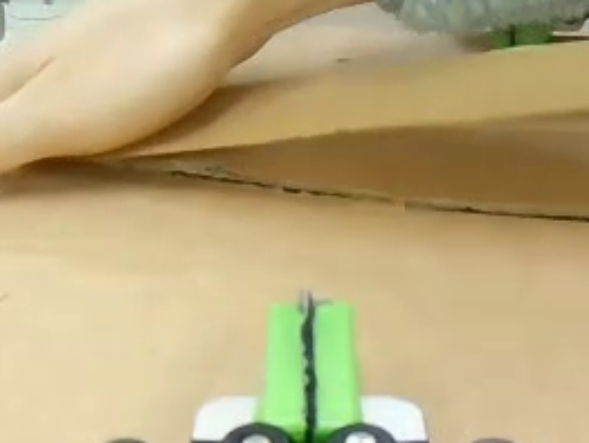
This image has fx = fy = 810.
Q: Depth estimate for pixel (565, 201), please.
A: 20.7 centimeters, roughly.
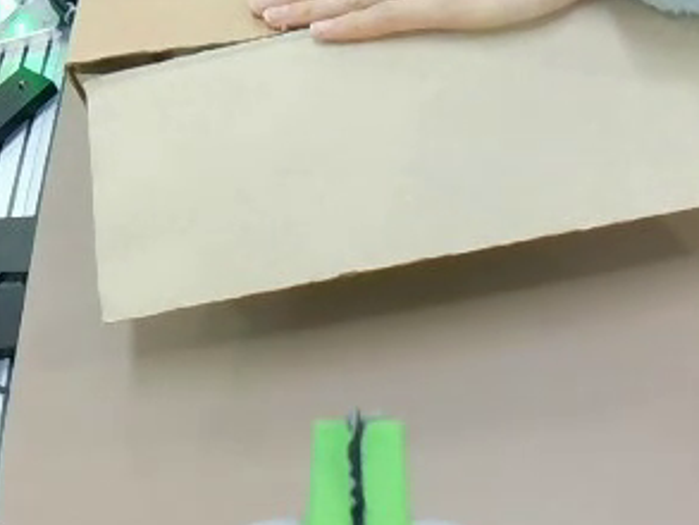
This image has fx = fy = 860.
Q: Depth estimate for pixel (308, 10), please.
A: 40.3 centimeters, roughly.
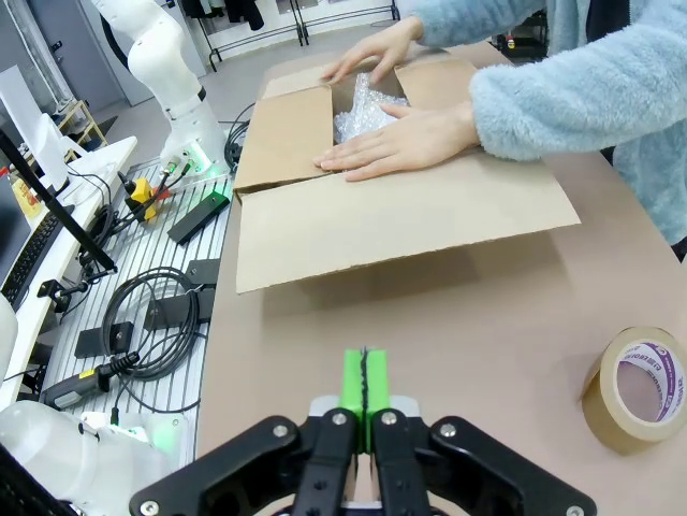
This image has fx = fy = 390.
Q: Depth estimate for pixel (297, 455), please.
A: 9.6 centimeters, roughly.
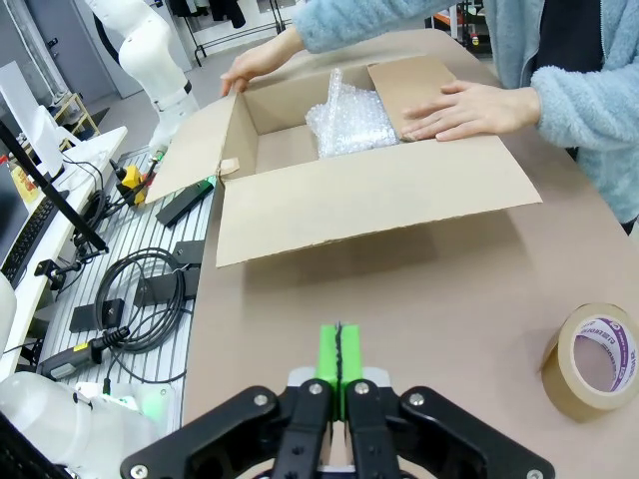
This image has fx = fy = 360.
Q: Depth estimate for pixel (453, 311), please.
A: 36.5 centimeters, roughly.
